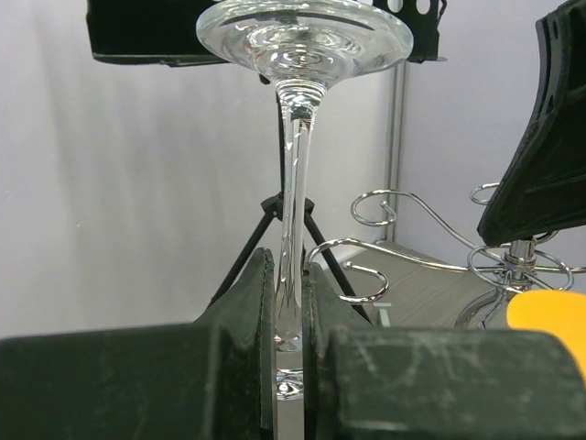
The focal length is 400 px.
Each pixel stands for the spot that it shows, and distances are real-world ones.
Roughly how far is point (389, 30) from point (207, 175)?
0.59m

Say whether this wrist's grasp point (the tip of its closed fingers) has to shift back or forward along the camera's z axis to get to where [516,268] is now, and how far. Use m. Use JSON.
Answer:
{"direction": "forward", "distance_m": 0.075}

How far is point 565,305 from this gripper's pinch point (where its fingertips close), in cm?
11.2

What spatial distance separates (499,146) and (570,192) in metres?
0.67

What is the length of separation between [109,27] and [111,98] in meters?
0.22

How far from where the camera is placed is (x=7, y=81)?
1.553ft

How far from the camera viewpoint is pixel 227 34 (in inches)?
4.65

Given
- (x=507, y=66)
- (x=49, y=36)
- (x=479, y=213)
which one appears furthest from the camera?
(x=479, y=213)

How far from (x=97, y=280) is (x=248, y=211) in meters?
0.28

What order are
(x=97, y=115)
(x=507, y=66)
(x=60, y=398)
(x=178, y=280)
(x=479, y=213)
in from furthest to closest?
(x=479, y=213)
(x=507, y=66)
(x=178, y=280)
(x=97, y=115)
(x=60, y=398)

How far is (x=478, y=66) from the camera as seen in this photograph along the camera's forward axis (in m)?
0.78

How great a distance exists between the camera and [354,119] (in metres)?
0.88

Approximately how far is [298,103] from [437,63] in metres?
0.84

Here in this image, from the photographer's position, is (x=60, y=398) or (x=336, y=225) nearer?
(x=60, y=398)

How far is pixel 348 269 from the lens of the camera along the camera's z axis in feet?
2.92

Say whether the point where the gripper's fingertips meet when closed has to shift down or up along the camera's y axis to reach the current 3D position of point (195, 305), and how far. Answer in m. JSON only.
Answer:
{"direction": "down", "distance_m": 0.137}

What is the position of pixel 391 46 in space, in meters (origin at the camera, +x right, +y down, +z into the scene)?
(0.030, -0.052, 0.118)

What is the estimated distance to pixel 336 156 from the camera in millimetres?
863

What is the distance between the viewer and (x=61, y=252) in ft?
1.83

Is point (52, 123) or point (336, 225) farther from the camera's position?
point (336, 225)

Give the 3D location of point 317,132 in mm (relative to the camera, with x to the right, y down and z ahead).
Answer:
(51, -179, 811)

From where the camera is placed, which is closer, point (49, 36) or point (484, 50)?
point (49, 36)

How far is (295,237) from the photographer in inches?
5.16

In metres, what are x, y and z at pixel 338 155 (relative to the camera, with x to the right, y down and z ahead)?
(0.101, -0.142, 0.869)

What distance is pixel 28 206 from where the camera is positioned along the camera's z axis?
51.9 centimetres

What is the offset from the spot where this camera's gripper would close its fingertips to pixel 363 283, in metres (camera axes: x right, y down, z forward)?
(0.150, 0.116, 0.683)

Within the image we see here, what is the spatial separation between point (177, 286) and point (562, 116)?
0.62m
